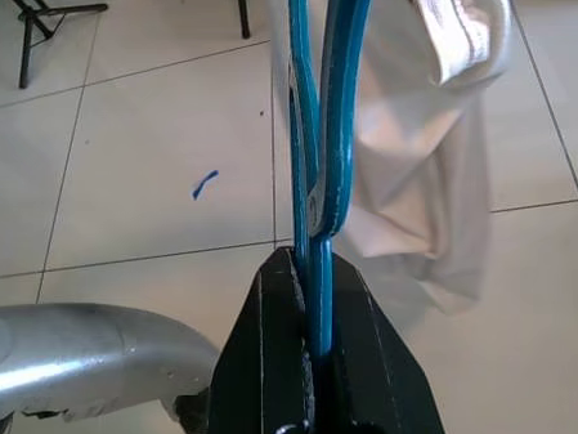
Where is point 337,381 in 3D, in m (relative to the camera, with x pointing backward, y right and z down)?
(-0.068, 0.006, 0.021)

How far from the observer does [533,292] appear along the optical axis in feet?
2.808

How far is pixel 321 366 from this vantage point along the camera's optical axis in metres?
0.071

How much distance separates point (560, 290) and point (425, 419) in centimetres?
89.3

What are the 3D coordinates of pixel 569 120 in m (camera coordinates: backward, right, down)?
(-0.938, 0.508, -0.176)

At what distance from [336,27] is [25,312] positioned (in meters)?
0.382

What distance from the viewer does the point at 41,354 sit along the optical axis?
0.353m

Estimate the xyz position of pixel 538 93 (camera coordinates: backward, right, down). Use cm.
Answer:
(-97.5, 47.3, -23.5)

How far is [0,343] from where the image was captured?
0.337 m

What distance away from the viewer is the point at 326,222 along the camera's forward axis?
67 millimetres

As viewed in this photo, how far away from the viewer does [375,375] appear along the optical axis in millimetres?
68

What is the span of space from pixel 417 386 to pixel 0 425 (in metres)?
0.359

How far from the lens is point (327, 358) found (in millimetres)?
72

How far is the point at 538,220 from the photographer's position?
896 millimetres

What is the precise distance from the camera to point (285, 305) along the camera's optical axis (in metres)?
0.078
